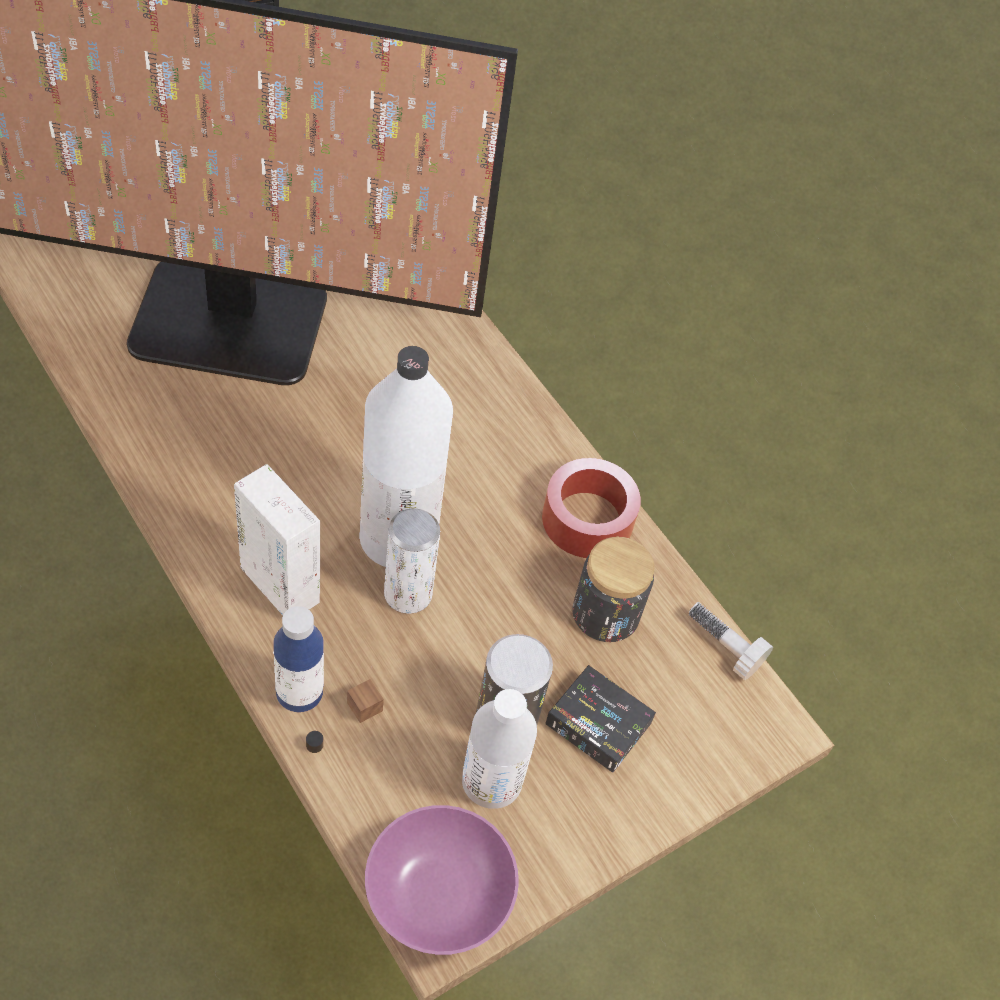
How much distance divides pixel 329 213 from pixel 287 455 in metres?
0.283

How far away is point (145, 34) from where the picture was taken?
1.446 meters

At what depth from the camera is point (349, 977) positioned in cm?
210.4

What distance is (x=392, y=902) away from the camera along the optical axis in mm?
1384

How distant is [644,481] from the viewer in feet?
8.778

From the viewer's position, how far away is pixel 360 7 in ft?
11.097

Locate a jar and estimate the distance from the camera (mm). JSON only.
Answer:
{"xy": [613, 589], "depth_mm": 1499}

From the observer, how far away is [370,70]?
1443 millimetres

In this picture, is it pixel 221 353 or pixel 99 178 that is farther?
pixel 221 353

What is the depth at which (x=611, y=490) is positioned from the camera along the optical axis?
167.6 centimetres

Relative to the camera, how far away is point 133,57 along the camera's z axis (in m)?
1.471

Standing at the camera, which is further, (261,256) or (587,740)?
(261,256)

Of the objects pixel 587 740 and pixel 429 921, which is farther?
pixel 587 740

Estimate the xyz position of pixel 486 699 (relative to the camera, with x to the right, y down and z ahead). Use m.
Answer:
(-0.014, 0.200, 1.450)

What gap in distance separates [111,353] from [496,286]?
4.224ft

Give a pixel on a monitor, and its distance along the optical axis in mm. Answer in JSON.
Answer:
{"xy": [252, 165], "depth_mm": 1568}

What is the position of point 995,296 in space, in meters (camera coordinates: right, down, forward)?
(1.046, -0.430, 3.050)

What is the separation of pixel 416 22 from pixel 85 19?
6.707 feet

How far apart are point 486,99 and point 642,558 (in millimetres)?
498
